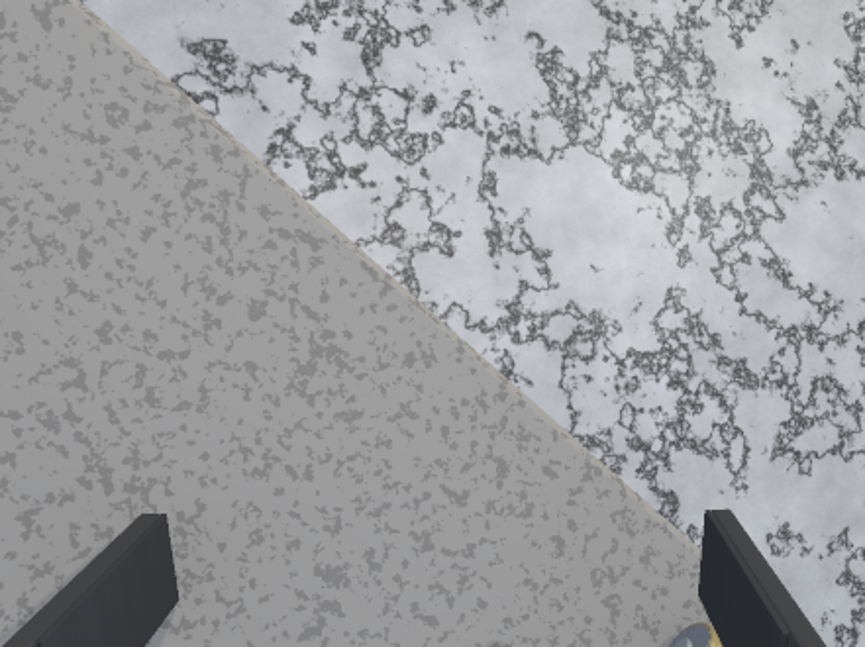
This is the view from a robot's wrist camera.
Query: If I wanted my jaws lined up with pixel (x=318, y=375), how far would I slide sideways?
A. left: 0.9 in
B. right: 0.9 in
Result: A
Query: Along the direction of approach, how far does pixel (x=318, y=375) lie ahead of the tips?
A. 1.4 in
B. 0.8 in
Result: B
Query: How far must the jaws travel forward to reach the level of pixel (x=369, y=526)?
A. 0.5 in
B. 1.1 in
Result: A
